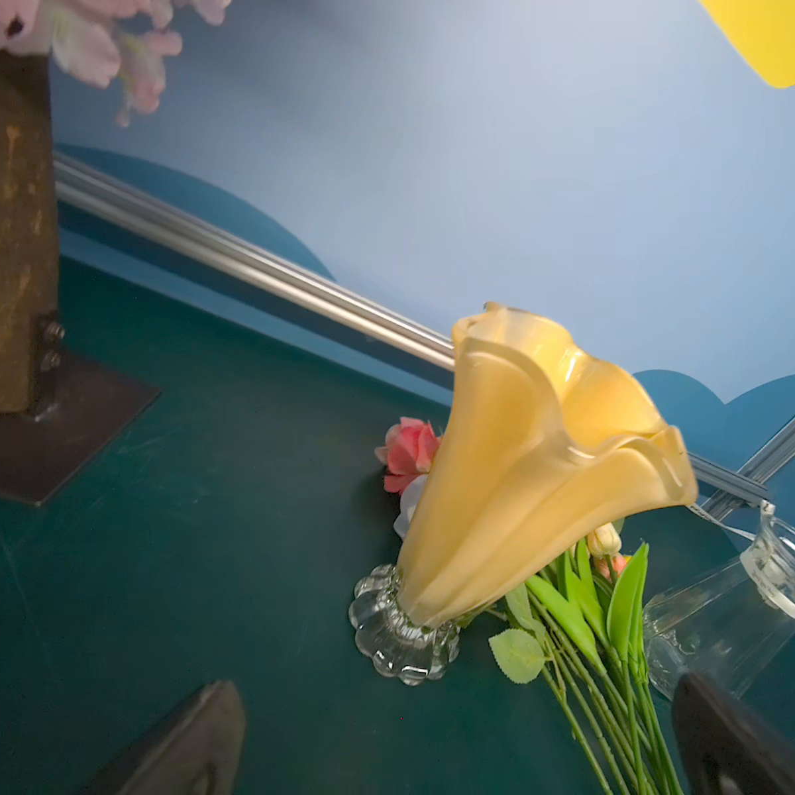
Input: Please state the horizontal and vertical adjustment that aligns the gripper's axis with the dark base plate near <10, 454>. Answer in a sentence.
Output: Move the gripper 26.9cm left and 4.7cm down.
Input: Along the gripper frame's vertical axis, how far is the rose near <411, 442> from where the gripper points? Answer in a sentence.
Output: The gripper should go 10.9cm down.
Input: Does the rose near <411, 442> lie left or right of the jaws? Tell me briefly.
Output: Left, no doubt.
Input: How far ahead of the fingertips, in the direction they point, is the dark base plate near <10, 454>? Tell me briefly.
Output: Around 16.8cm forward.
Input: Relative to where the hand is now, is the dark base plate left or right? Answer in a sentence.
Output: The answer is left.
